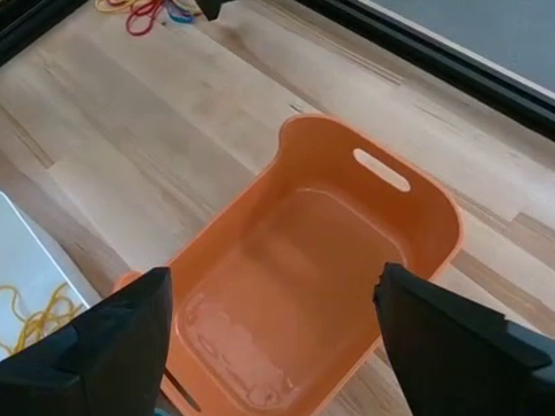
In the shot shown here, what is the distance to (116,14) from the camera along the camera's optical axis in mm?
512

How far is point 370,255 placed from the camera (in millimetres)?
348

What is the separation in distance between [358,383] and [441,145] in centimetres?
21.1

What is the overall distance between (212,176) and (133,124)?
0.110m

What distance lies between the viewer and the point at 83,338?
66mm

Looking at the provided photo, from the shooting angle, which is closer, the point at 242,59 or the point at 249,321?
the point at 249,321

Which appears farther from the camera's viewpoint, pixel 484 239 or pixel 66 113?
pixel 66 113

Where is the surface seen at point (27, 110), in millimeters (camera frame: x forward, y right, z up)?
(458, -276, 108)

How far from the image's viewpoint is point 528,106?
0.378 m

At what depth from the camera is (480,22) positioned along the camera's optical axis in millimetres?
1616

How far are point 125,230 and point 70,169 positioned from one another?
0.097m

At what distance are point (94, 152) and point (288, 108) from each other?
197 millimetres

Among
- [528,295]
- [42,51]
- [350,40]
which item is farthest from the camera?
[42,51]

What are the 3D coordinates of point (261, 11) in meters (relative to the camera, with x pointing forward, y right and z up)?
(0.486, -0.019, 0.219)

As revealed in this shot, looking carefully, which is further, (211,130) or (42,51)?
(42,51)

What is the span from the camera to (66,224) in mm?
390

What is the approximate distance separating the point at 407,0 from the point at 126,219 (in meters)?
1.655

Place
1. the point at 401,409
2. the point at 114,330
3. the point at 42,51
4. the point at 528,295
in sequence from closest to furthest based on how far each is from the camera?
the point at 114,330, the point at 401,409, the point at 528,295, the point at 42,51

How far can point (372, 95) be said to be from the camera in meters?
0.419

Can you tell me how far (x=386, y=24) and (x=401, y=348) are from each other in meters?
0.408

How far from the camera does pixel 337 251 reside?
0.352 metres

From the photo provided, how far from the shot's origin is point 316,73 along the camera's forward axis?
1.438ft

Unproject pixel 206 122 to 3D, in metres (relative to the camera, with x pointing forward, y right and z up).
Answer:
(0.426, -0.071, 0.084)
